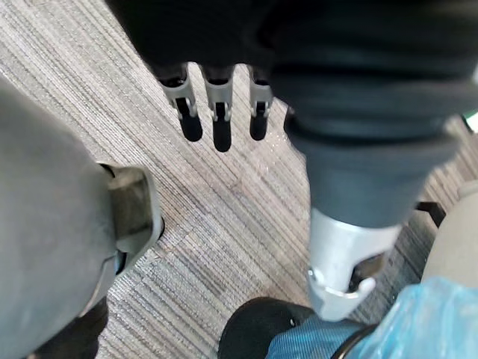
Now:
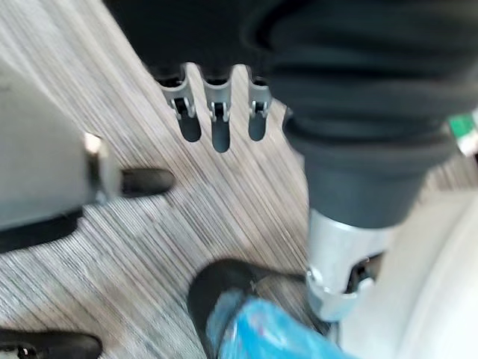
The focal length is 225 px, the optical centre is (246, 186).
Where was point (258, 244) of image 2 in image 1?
[281, 279]
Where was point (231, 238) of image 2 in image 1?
[246, 280]
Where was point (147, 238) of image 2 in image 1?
[138, 301]
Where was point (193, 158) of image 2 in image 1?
[182, 185]
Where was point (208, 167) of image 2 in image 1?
[202, 194]
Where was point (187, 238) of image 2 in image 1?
[190, 290]
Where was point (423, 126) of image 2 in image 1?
on the gripper
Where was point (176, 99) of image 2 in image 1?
on the gripper
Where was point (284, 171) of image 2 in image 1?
[293, 182]
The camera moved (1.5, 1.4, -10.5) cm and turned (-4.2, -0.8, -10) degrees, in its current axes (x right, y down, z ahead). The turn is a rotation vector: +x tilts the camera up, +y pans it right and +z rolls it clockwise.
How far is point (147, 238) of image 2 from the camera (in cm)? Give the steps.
In image 1: (138, 301)
Lens distortion: small
Without the rotation = (138, 301) rotated by (4.2, 0.8, 10) degrees = (129, 261)
Shift in y = 261 - 238 = 23 px
Pixels from centre = 261 - 186 = 75 px
Depth = (focal length · move down - pixels from centre · move ahead) / shift = (225 · 1.4 - 75 · (-10.5)) / 23 = (315 - (-787.5)) / 23 = 1102.5 / 23 = 47.9 cm
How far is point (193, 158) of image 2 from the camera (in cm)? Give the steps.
In image 1: (182, 185)
Lens distortion: small
Without the rotation = (182, 185) rotated by (4.2, 0.8, 10) degrees = (188, 158)
Shift in x = 188 - 193 = -5 px, too small to triangulate
Estimated depth ≈ 52.1 cm
